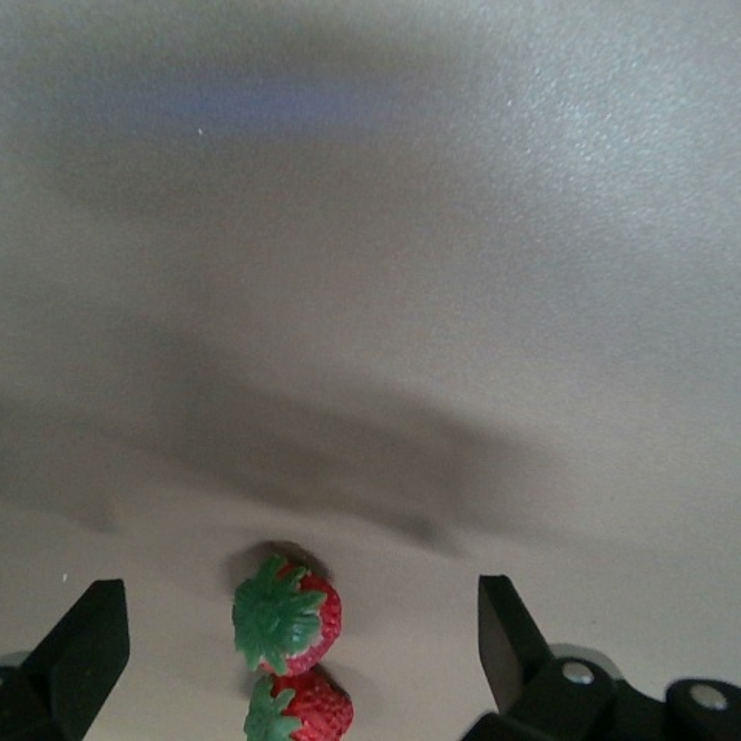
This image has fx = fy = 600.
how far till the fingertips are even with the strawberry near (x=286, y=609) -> 0.5 cm
